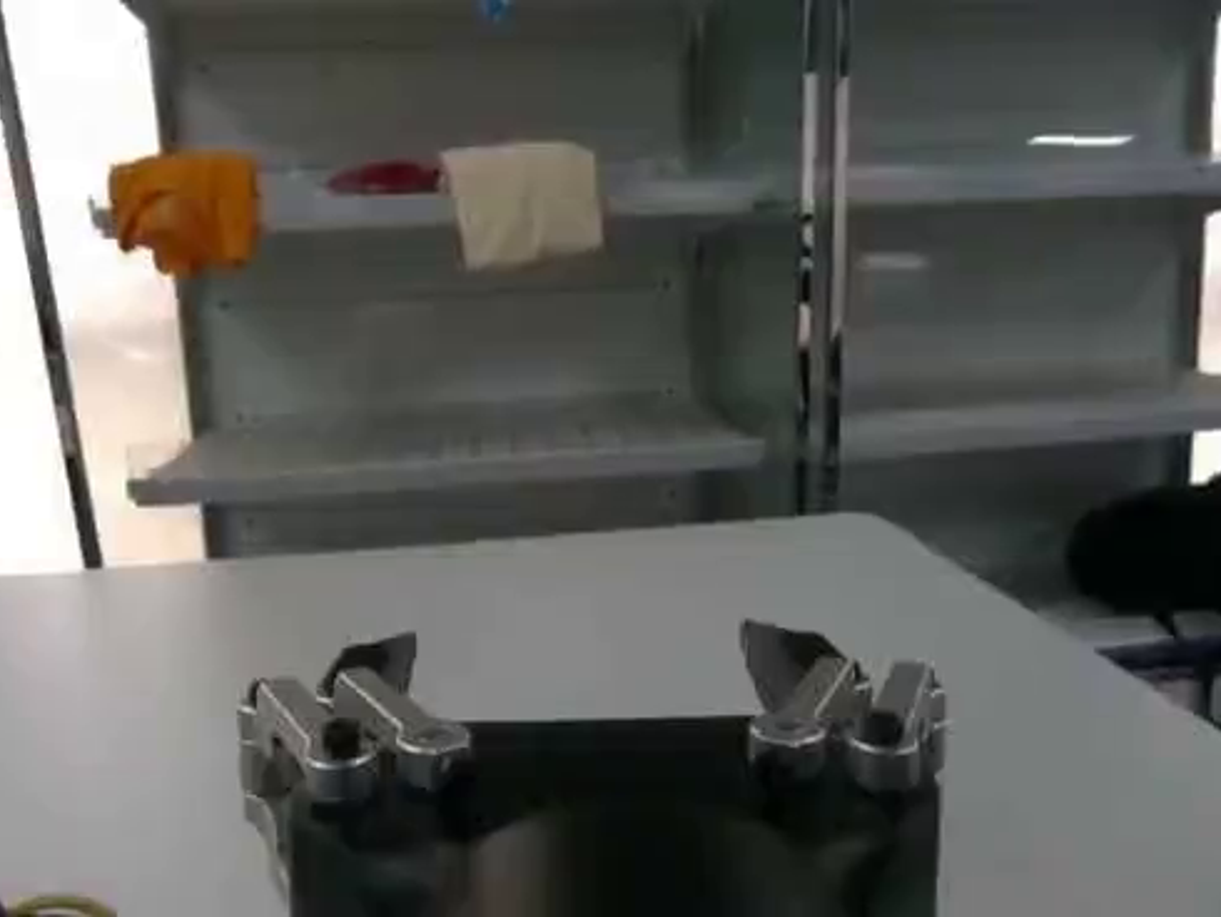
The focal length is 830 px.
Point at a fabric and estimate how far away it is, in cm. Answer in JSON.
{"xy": [524, 185], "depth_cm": 110.4}
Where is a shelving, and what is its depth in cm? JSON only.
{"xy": [641, 434], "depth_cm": 127.2}
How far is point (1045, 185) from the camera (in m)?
1.225
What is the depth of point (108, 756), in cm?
37.2
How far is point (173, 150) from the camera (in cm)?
142.5
